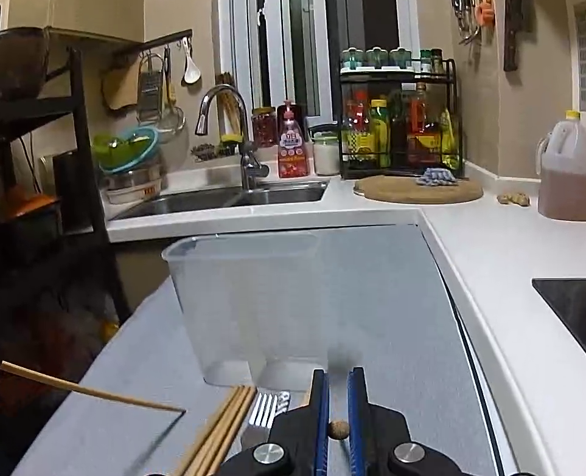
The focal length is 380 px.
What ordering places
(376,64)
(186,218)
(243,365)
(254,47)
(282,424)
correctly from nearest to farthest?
(282,424)
(243,365)
(186,218)
(376,64)
(254,47)

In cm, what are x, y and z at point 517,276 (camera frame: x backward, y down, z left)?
(-43.3, 4.4, -29.8)

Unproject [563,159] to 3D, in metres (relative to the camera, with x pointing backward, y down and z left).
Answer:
(-0.633, -0.192, -0.564)

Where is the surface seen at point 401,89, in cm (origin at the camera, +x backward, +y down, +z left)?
(-121.0, -53.6, -36.6)

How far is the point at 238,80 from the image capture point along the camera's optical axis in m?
1.451

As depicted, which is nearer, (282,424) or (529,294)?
(282,424)

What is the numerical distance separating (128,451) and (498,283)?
467mm

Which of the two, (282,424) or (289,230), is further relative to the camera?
(289,230)

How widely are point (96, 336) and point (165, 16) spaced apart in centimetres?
123.2

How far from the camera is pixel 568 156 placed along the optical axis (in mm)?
627

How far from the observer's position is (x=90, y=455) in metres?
0.284

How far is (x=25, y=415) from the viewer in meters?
0.612

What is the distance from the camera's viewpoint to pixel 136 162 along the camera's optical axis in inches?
49.47

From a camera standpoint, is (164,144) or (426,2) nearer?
(426,2)

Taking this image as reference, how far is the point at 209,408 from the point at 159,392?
73 mm

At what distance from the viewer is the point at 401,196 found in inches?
33.46

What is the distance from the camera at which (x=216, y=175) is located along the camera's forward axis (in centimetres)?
144.6

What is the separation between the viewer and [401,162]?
1.202 metres

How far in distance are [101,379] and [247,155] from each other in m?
0.965

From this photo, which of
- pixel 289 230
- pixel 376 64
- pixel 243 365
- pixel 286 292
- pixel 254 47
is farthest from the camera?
pixel 254 47

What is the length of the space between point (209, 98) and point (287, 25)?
54.3 cm

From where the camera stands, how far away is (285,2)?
4.271 feet

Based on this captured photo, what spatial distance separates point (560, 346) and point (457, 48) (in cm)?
112.5
